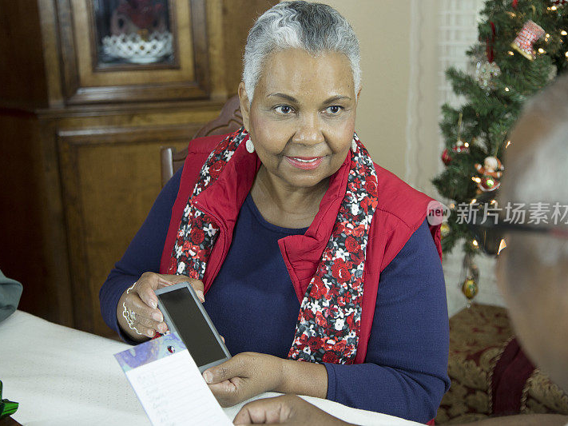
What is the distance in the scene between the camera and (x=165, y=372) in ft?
2.84

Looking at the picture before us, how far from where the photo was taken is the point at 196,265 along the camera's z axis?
1.41 metres

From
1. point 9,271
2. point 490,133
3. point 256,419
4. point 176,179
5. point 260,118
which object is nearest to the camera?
point 256,419

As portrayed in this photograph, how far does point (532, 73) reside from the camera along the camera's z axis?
2.20 meters

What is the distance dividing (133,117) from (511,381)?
201cm

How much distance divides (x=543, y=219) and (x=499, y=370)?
2271 mm

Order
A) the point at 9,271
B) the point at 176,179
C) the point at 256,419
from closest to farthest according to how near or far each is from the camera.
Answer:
the point at 256,419 < the point at 176,179 < the point at 9,271

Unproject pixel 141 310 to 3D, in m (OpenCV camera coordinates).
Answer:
(-0.31, 0.22, 1.27)

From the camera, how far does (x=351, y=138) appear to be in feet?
4.30

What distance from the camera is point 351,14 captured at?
3.24 m

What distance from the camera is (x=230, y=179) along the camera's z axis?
146cm

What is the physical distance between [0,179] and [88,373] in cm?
222

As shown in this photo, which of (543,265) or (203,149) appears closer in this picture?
(543,265)

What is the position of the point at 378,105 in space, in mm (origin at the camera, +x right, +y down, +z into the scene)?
(581, -665, 3556)

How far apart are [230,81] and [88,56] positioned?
2.14ft

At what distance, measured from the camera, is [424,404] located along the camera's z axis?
1193mm

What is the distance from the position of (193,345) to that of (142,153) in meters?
1.84

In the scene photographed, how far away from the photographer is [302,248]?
1288mm

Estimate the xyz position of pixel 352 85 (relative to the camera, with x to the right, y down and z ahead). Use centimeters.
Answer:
(15, -28, 127)

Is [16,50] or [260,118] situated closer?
[260,118]

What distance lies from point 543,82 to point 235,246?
1.47m

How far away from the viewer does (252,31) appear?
4.25ft

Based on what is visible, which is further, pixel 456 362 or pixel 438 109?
pixel 438 109
